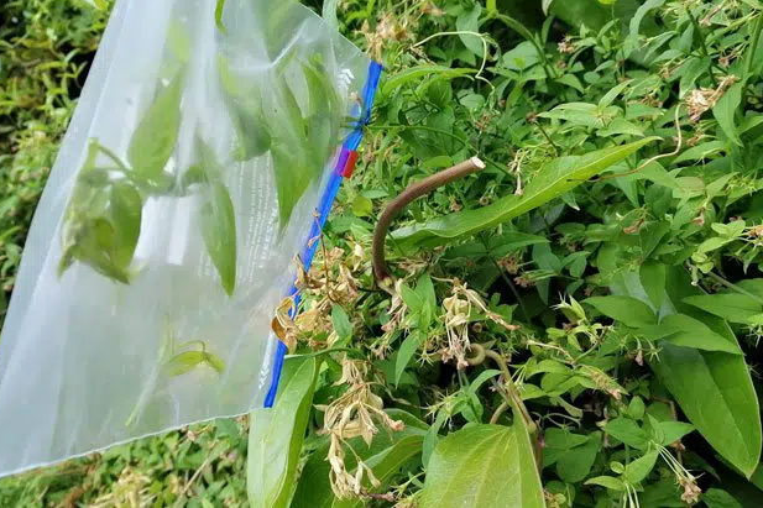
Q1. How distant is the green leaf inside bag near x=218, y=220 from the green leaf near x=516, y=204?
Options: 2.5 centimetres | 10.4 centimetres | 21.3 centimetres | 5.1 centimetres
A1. 21.3 centimetres

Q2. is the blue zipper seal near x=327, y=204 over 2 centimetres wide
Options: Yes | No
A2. No

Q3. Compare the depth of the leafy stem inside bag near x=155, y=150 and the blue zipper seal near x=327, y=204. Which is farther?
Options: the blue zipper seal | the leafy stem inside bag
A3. the blue zipper seal

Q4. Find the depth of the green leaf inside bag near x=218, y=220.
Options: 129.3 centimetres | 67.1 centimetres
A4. 67.1 centimetres

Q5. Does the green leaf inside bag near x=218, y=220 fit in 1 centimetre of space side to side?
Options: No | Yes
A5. No

